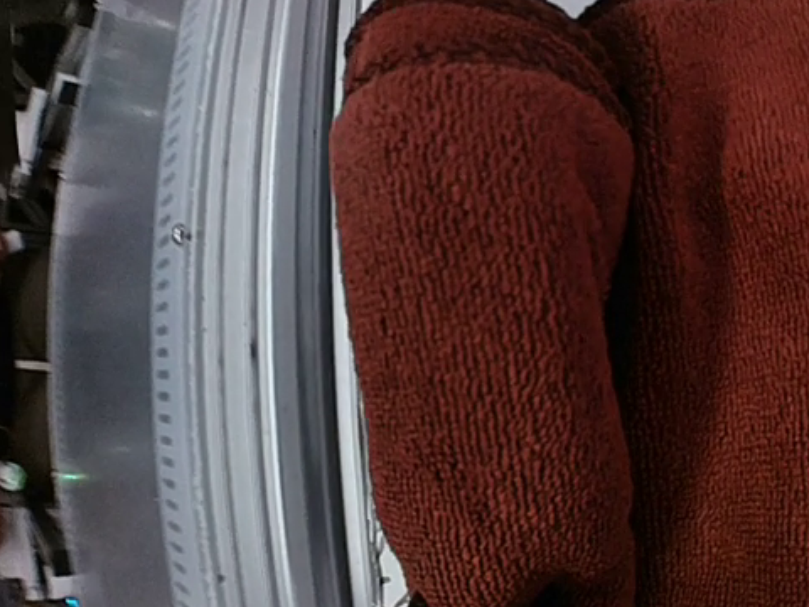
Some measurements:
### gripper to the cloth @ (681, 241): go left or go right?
right

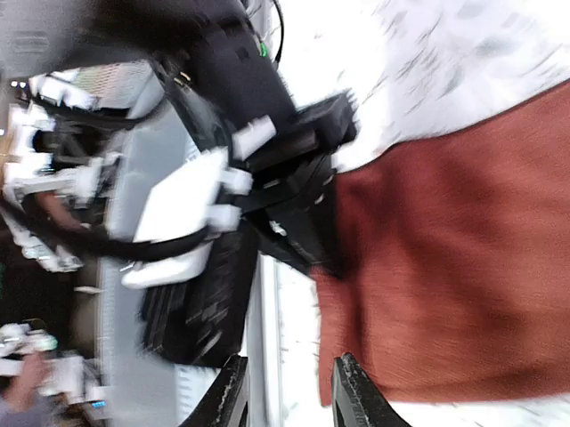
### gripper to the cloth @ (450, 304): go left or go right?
right

